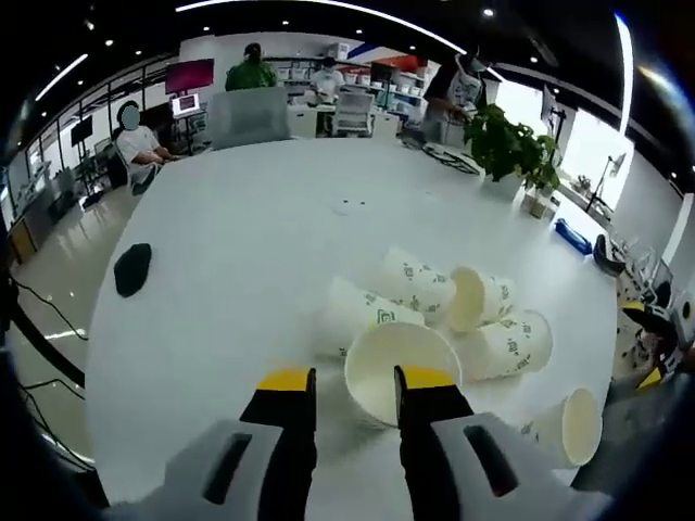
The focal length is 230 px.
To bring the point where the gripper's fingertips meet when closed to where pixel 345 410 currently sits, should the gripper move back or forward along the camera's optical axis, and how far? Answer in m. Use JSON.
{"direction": "forward", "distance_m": 0.044}

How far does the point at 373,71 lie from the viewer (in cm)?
285.6

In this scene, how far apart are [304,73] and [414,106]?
9.124 feet

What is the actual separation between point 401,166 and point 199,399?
75.3cm

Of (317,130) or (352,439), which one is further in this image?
(317,130)

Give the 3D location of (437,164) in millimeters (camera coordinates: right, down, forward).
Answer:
(326, -370, 792)

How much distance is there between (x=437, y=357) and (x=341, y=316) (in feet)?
0.246

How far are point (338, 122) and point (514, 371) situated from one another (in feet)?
9.693

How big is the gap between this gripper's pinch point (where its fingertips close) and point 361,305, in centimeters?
5.6

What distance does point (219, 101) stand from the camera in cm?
92.0

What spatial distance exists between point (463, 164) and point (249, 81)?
1873mm

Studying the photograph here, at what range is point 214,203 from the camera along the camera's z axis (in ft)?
1.313

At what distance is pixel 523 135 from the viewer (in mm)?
486

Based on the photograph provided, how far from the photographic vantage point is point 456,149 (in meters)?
1.204

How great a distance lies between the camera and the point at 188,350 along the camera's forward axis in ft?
0.595

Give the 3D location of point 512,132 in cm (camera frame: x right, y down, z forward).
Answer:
(48.1, -38.4, 48.8)

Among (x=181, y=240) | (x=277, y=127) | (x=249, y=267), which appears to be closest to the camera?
(x=249, y=267)

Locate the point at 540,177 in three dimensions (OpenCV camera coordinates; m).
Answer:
(0.623, -0.275, 0.535)

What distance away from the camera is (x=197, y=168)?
1.829 ft

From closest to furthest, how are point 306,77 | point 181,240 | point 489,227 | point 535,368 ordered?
point 535,368 → point 181,240 → point 489,227 → point 306,77

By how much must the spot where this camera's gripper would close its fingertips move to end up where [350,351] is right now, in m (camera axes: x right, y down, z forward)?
(0.001, 0.003, 0.003)

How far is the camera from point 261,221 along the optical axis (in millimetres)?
363

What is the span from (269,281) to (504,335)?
266mm

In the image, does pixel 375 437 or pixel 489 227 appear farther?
pixel 489 227

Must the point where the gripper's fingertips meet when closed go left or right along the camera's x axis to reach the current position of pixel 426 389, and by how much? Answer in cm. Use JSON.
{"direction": "right", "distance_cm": 3.2}

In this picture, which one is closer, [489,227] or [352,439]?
[352,439]

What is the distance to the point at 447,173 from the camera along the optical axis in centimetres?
73.0
